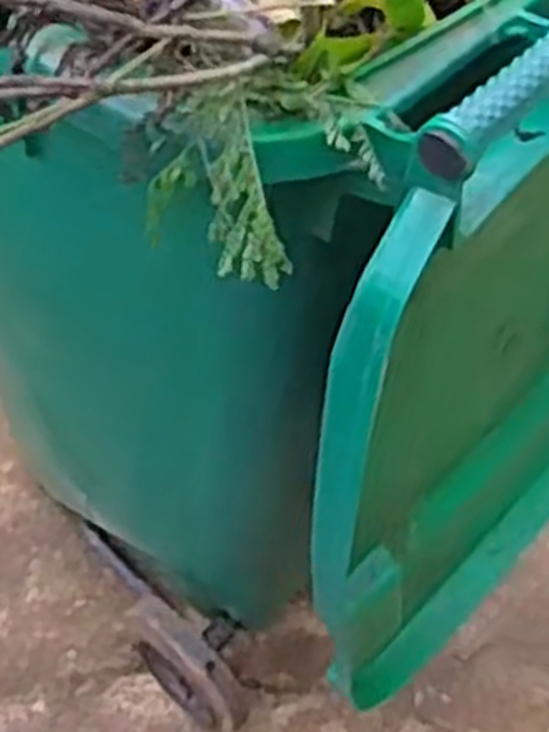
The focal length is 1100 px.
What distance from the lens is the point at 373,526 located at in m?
0.91

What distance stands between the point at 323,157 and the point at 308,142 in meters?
0.01

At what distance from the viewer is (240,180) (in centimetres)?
56.2

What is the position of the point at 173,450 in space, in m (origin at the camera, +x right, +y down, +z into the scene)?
(-0.102, 0.084, 1.124)

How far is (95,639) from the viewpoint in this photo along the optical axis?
1.46 meters

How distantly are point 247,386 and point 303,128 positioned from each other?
1.122 ft

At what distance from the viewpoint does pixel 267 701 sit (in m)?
1.42

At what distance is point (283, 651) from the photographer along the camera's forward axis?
1450 mm

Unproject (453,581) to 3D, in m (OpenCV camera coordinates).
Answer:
(0.188, 0.224, 1.163)

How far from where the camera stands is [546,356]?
42.42 inches

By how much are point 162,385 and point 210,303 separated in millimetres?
218

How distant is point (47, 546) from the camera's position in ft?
4.99

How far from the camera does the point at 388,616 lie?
3.235ft

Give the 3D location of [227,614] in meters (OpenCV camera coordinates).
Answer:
(-0.056, 0.294, 1.330)

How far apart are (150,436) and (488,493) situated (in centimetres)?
35.6

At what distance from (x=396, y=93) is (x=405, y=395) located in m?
0.26

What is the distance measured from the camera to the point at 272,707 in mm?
1413

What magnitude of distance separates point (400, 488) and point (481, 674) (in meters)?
0.60
